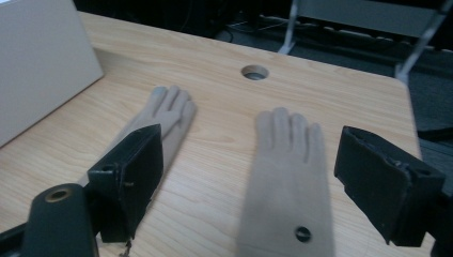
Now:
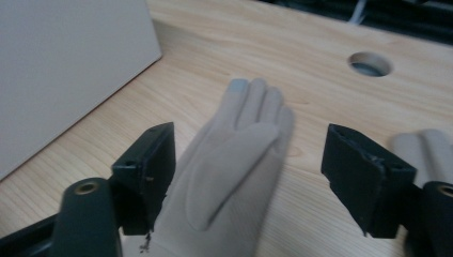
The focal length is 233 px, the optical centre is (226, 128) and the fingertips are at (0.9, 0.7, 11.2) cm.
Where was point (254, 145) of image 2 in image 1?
[164, 125]
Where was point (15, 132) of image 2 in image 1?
out of view
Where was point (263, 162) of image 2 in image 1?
[170, 135]
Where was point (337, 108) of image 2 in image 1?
[228, 101]
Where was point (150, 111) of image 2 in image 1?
[93, 113]
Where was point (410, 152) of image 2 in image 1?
[263, 122]
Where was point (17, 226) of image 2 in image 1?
out of view
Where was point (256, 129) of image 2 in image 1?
[166, 115]
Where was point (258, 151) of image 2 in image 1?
[166, 128]
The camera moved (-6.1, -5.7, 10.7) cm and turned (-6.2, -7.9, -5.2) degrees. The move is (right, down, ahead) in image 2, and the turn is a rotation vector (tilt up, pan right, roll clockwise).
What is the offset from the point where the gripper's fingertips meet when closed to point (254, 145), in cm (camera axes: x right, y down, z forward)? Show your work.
In image 1: (164, 125)
Lens distortion: small
With the camera's turn undone = (164, 125) rotated by (6.2, 7.9, 5.2) degrees = (199, 96)
Disparity in x = 199 − 254 = -55 px
Pixels from centre = 199 − 226 = -27 px
Depth = (focal length × move right − pixels from centre × move ahead) ÷ disparity = (233 × (-6.1) − (-27) × 10.7) ÷ (-55) = (-1421.3 − (-288.9)) ÷ (-55) = -1132.4 ÷ (-55) = 20.6 cm
Right of the camera = (x − centre x) × depth ÷ focal length = (254 − 226) × 20.6 ÷ 233 = 2.5 cm
Down from the camera = (y − centre y) × depth ÷ focal length = (145 − 128) × 20.6 ÷ 233 = 1.5 cm
Offset = (right, down, depth) − fingertips = (2.5, 1.5, 20.6) − (0.9, 0.7, 11.2) = (1.6, 0.8, 9.4) cm
If I closed now, would that point be between the fingertips? no
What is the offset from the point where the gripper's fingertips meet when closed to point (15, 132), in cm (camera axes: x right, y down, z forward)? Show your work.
In image 1: out of view, so can't triangulate
Depth ≈ 19.8 cm
Right of the camera ≈ -18.1 cm
Down from the camera ≈ 0.3 cm
Offset = (right, down, depth) − fingertips = (-18.1, 0.3, 19.8) − (0.9, 0.7, 11.2) = (-19.0, -0.4, 8.6) cm
If I closed now, would that point be between the fingertips? no
